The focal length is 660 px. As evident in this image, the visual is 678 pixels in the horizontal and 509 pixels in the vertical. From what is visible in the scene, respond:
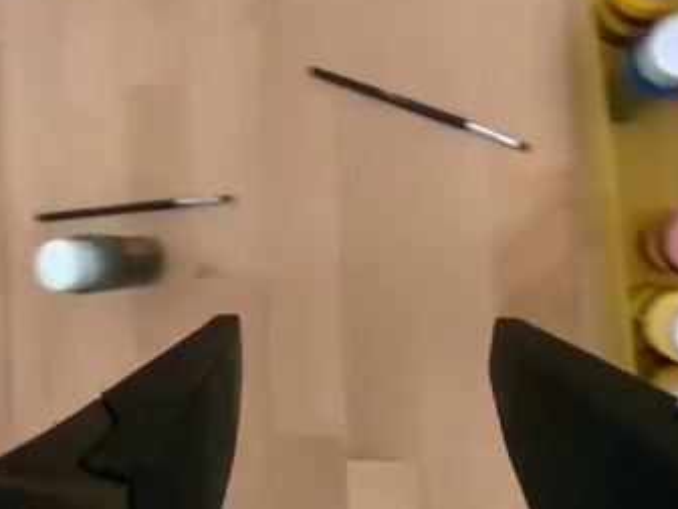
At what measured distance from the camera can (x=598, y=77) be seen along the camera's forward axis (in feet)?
1.05

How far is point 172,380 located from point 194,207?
0.36m

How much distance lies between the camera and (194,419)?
0.08m

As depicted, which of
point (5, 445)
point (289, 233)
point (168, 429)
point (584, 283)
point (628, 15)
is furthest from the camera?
point (5, 445)

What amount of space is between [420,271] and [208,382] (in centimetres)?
32.8

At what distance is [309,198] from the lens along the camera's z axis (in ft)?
1.36

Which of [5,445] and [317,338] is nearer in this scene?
[317,338]

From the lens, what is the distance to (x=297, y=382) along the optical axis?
16.41 inches

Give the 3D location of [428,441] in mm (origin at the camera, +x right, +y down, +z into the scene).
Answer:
(54, 113, 403)

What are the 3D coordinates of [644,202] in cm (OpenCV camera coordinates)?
(17.4, -3.0, 37.9)

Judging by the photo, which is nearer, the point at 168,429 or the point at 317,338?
the point at 168,429

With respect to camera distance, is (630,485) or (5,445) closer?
(630,485)

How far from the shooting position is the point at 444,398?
401 millimetres

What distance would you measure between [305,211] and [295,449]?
0.495ft

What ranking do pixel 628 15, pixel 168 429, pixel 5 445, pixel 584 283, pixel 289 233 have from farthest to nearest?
pixel 5 445 > pixel 289 233 > pixel 584 283 > pixel 628 15 > pixel 168 429

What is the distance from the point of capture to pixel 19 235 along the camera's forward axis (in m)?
0.45

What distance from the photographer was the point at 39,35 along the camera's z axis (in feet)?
1.46

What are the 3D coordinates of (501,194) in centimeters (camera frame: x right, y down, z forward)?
(9.6, -3.6, 39.3)

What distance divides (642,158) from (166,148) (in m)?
0.29

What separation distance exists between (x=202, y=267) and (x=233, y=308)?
0.03 meters

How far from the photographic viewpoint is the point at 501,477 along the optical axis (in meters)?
0.40

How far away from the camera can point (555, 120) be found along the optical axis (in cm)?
38.7
